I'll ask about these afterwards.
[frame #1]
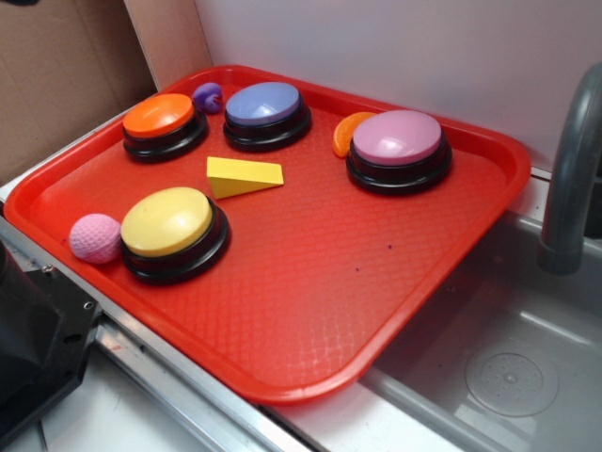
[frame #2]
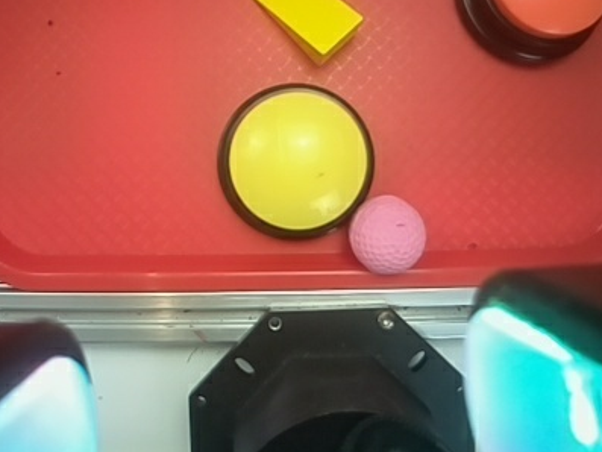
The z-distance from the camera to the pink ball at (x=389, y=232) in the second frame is 25.9 centimetres.
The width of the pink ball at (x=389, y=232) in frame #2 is 4.2 centimetres.
